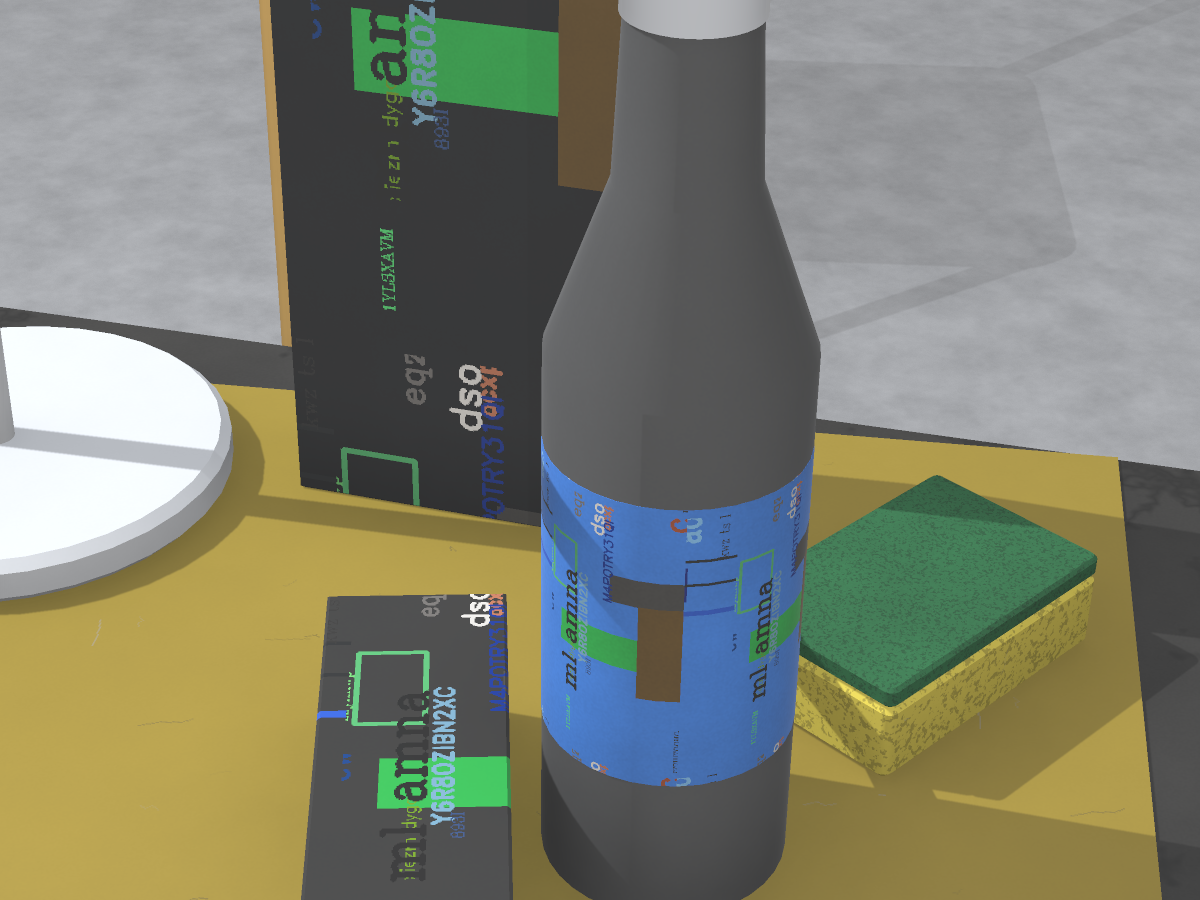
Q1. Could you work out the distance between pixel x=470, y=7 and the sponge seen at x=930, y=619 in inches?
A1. 7.8 in

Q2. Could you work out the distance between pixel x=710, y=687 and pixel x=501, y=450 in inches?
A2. 7.0 in

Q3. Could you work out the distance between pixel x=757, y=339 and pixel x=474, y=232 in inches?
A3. 7.1 in

